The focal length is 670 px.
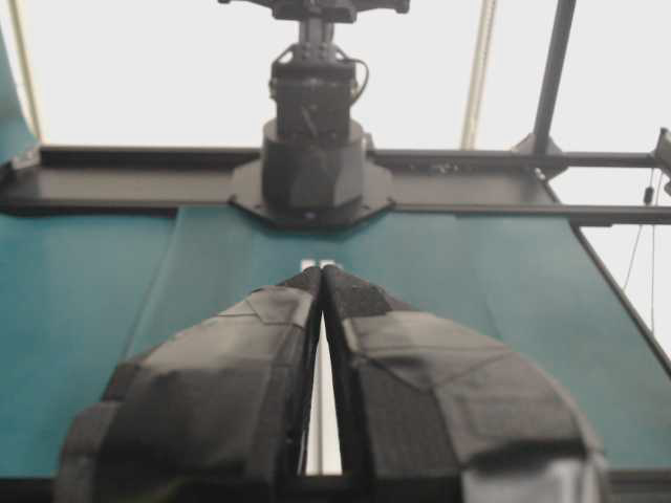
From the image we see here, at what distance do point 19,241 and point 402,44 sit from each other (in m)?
0.604

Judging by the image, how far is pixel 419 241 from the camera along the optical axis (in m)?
0.665

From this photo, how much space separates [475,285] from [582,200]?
0.862ft

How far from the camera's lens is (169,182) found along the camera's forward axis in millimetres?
780

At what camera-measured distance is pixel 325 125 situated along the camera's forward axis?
2.114ft

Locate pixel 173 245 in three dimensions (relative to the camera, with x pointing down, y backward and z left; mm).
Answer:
(-1, -650, 146)

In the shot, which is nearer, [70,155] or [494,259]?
[494,259]

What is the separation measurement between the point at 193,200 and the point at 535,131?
44.5 cm

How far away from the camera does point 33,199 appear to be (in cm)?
72.4

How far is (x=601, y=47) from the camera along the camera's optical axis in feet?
3.334

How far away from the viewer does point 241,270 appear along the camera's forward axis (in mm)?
614

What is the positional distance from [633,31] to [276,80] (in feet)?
2.174

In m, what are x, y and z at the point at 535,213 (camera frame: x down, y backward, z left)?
(-0.036, -0.714, -0.227)

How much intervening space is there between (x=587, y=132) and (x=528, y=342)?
672mm

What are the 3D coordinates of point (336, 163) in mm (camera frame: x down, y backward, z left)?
(-84, -672, -13)

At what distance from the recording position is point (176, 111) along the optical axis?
1.034 meters

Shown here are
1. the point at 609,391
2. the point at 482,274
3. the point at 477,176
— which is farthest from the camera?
the point at 477,176

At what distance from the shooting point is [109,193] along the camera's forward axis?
0.756 metres

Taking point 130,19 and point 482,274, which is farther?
point 130,19

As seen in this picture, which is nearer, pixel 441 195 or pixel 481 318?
pixel 481 318

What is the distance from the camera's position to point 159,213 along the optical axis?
0.713m

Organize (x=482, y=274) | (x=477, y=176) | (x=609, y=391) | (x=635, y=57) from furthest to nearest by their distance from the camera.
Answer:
1. (x=635, y=57)
2. (x=477, y=176)
3. (x=482, y=274)
4. (x=609, y=391)

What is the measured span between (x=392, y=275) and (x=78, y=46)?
64.6cm
